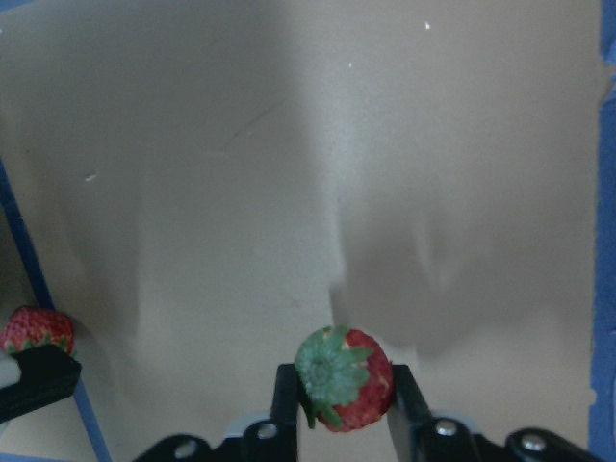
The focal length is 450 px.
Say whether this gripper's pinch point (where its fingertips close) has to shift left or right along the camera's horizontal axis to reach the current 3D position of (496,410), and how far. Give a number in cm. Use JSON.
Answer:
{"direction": "right", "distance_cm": 5.9}

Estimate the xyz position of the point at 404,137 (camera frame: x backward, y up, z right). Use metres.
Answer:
(-0.145, 0.031, 0.031)

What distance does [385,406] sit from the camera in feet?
0.454

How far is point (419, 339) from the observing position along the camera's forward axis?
168 mm

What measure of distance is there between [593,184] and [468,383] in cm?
8.4

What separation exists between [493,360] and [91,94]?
18.1 centimetres

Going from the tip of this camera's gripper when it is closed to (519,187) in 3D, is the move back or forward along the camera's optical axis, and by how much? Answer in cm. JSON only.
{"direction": "back", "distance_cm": 1.9}

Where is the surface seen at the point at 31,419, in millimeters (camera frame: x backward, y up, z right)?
(-252, -106, -158)

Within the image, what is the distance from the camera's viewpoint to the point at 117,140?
6.92 inches

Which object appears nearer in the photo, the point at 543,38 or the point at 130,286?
the point at 543,38

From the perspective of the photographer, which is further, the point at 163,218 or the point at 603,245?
the point at 163,218

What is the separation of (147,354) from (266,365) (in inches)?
2.37

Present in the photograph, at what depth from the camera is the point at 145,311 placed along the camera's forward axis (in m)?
0.202

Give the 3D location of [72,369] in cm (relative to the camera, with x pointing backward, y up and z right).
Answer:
(-19.1, -5.9, -10.2)

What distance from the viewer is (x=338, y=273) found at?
169 millimetres

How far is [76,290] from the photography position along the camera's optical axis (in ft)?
0.686

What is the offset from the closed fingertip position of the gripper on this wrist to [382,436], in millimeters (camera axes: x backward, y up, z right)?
(-28, -28, 19)

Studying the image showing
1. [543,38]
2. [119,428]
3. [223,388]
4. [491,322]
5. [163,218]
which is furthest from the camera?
[119,428]

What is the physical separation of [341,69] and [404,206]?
1.96 inches

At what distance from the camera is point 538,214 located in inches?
5.59

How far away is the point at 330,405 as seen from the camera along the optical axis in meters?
0.136

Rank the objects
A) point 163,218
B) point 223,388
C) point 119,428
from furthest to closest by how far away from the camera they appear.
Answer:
1. point 119,428
2. point 223,388
3. point 163,218

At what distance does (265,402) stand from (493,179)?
135 mm

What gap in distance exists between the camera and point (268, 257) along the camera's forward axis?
17.5 centimetres

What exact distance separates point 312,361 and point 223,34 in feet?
0.369

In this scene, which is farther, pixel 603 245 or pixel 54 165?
pixel 54 165

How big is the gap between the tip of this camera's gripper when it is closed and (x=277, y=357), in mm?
39
